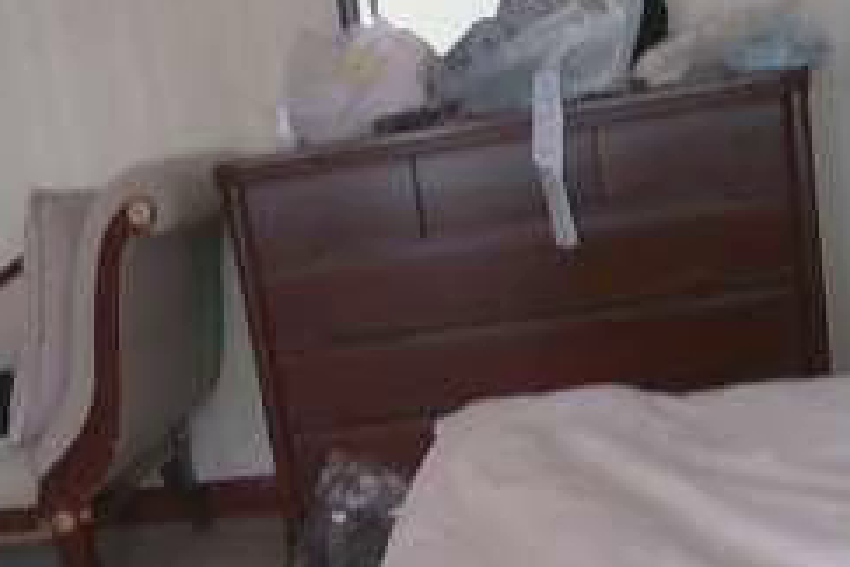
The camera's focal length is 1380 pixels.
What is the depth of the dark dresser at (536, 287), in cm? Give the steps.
Real span ≈ 114.8 cm
Edge pixels: (255, 342), (818, 232)
Span in the image = sqrt((818 - 255)^2 + (342 - 232)^2) = 574 px
Depth = focal length * real span / span in the image = 1380 * 114.8 / 574 = 276.0 cm
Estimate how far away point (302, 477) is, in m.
2.991
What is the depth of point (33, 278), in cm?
278.3
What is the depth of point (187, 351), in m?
3.134
